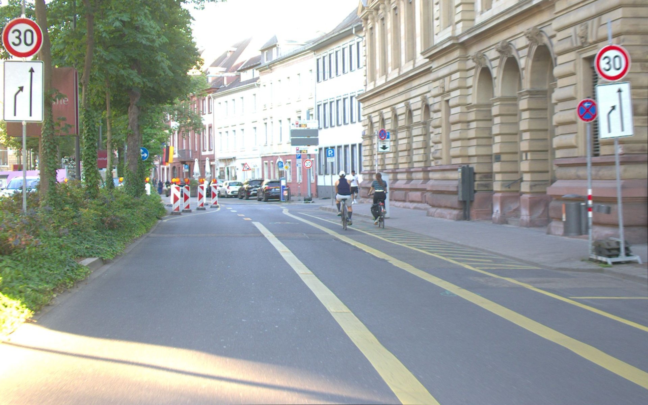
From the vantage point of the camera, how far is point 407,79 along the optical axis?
168 feet

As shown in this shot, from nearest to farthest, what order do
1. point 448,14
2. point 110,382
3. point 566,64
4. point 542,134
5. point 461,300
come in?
point 110,382 → point 461,300 → point 566,64 → point 542,134 → point 448,14

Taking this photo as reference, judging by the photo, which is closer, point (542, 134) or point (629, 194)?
point (629, 194)

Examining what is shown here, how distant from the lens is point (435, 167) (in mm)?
46802

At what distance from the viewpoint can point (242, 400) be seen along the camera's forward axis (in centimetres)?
792

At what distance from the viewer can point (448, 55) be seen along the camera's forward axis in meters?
39.6

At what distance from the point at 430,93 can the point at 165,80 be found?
47.8 feet

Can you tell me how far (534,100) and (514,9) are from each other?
2472 mm

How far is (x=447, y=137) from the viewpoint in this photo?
39960mm

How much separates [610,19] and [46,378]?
18.0 metres

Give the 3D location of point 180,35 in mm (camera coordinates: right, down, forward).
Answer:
(-4456, -5094, 36391)

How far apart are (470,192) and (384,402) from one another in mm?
29079

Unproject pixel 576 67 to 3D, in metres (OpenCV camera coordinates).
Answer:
(5.75, -2.94, 26.11)

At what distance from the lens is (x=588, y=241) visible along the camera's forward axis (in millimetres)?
23976

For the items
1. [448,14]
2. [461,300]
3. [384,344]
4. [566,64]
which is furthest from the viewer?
[448,14]

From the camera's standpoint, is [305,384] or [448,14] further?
[448,14]

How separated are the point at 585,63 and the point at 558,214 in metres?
5.70

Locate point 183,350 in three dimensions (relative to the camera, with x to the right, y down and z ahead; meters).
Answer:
(-1.20, 1.32, 10.06)

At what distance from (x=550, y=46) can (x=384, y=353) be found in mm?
20847

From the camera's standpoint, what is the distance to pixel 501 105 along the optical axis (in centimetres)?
3566

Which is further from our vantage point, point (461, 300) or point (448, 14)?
point (448, 14)

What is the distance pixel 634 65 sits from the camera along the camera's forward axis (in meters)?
18.9

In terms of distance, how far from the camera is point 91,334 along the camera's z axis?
36.2ft
